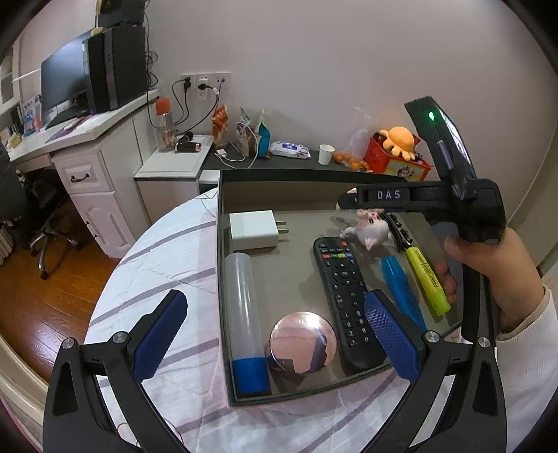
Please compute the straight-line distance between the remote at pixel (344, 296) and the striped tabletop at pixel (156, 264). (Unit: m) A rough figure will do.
About 0.20 m
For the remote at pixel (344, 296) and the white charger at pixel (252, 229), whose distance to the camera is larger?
The white charger
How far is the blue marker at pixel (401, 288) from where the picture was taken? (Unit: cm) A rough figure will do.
About 20 cm
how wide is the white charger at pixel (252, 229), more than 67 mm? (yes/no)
No
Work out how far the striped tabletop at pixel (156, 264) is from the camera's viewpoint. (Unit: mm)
About 206 mm
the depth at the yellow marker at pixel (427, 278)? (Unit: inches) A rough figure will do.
About 8 in
